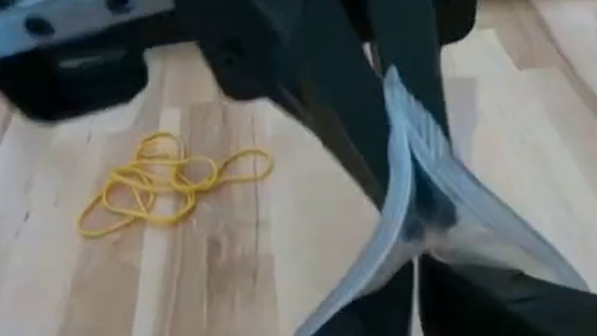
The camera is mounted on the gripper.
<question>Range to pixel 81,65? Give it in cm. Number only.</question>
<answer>14.6</answer>
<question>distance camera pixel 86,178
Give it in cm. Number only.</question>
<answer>38.6</answer>
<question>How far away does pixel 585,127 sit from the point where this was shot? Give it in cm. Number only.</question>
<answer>33.8</answer>
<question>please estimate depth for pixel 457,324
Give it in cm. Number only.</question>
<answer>7.5</answer>
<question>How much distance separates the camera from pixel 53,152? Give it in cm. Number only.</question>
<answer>41.3</answer>
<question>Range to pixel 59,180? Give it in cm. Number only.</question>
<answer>39.0</answer>
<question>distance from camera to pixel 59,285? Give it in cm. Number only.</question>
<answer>32.7</answer>
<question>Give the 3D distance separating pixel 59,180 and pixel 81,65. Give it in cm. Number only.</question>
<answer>27.4</answer>
